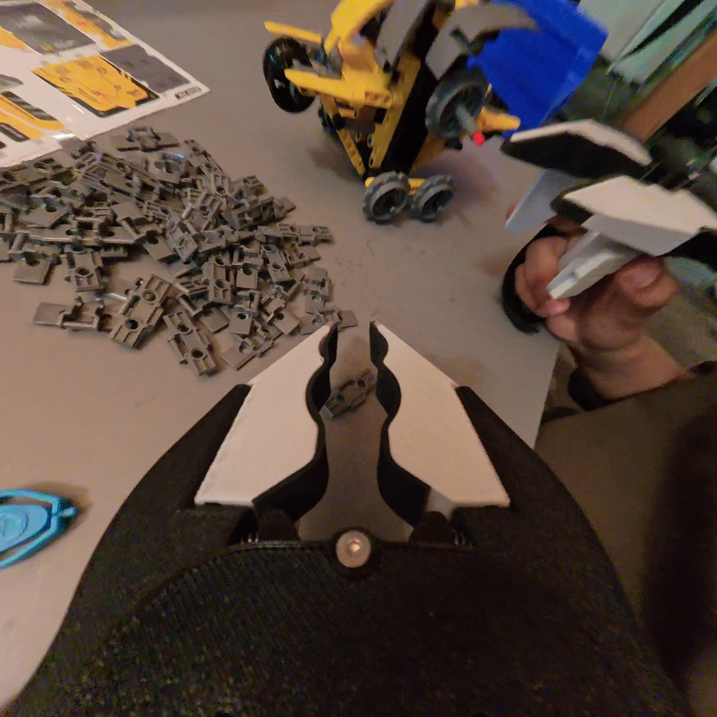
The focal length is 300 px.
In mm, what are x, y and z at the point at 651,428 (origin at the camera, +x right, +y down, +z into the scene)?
(209, 50, 214)

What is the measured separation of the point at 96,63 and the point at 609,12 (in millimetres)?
7386

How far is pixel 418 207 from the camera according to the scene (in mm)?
252

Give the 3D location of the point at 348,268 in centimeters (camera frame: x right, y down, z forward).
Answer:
(-0.7, -6.6, 22.0)

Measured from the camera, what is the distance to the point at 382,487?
0.08 meters

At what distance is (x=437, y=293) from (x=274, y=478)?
206mm

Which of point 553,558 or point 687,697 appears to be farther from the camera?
point 687,697

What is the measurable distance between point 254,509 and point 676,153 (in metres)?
0.27

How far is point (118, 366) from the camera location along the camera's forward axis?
0.14 m

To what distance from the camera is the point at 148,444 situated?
0.14 metres

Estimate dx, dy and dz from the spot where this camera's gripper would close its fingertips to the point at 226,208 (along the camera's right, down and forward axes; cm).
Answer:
(-8.2, -7.8, 3.4)

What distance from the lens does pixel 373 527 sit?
0.500 ft

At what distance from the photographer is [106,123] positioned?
0.20 m

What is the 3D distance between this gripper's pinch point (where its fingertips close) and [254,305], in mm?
62

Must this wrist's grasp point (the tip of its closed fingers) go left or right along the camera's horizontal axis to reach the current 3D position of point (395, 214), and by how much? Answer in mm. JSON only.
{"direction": "right", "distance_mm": 30}

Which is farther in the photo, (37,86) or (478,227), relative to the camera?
(478,227)

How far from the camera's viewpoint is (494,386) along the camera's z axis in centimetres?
21.8

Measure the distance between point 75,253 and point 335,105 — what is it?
0.599 feet

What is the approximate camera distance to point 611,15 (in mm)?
4362

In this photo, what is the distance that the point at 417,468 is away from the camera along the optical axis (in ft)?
0.23

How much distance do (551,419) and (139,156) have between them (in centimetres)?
35.9

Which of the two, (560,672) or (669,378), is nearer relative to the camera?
(560,672)

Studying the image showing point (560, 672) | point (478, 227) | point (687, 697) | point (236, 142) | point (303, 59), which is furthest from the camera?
point (478, 227)

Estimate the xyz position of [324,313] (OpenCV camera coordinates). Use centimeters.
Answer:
(-2.2, -2.9, 19.3)

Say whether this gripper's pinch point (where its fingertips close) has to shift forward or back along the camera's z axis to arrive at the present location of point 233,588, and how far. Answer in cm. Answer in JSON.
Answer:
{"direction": "back", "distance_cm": 10.6}

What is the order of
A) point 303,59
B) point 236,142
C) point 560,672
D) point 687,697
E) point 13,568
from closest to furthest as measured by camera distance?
point 560,672, point 13,568, point 687,697, point 303,59, point 236,142
